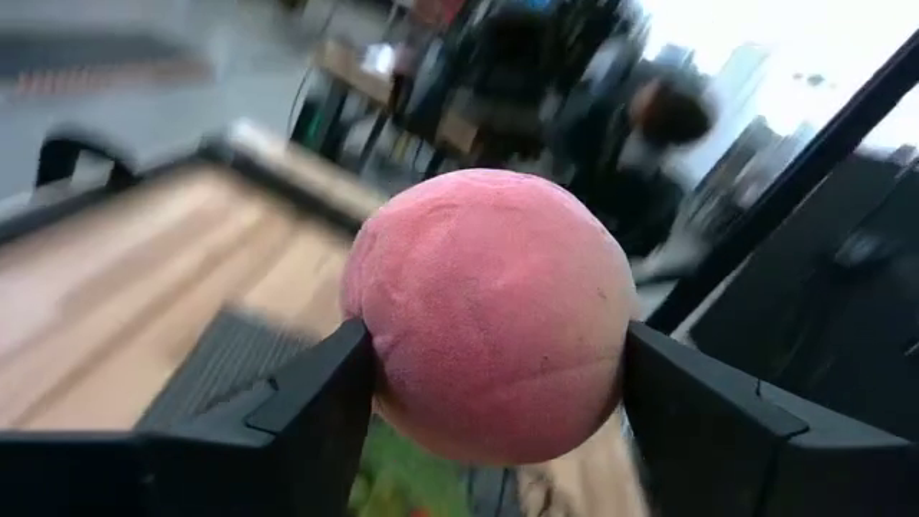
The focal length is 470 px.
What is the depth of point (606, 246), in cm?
10.4
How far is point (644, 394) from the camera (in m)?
0.090
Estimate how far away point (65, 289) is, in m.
0.406
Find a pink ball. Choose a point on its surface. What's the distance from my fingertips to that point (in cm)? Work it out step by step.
Where the fingertips would meet: pixel (505, 343), depth: about 11.0 cm
Pink ball: pixel (490, 289), depth: about 9.1 cm
Ahead = object depth - fingertip depth = 9.1 - 11.0 = -1.9 cm
Right of the fingertips: about -0.5 cm
Down from the fingertips: about -1.4 cm
Straight-line distance = sqrt(ahead^2 + right^2 + down^2) = sqrt((-1.9)^2 + (-0.5)^2 + (-1.4)^2) = 2.4 cm
